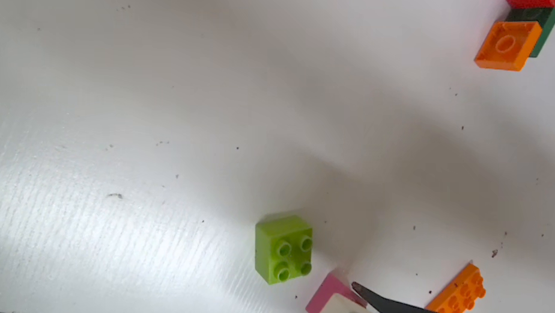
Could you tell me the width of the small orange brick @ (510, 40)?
roughly 3.5 cm
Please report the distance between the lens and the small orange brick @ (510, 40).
The depth is 29.1 cm.
